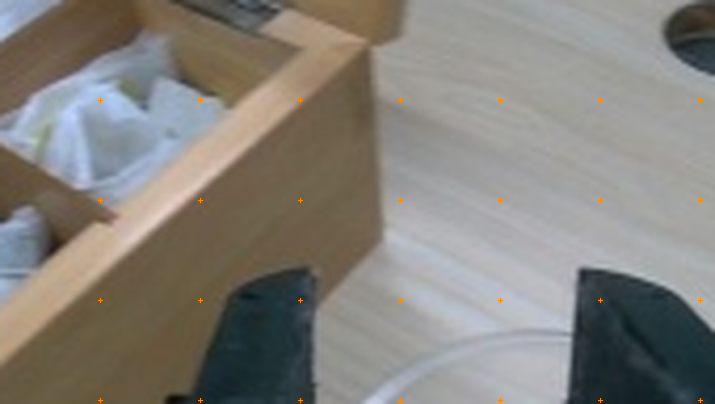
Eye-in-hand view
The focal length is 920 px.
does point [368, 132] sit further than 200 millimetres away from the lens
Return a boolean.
True
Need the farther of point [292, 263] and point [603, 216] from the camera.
Point [603, 216]
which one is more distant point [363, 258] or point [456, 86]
Point [456, 86]
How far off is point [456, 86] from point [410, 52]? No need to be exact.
27 millimetres
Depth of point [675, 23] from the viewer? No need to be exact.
362 millimetres
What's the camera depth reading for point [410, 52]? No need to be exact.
354 millimetres
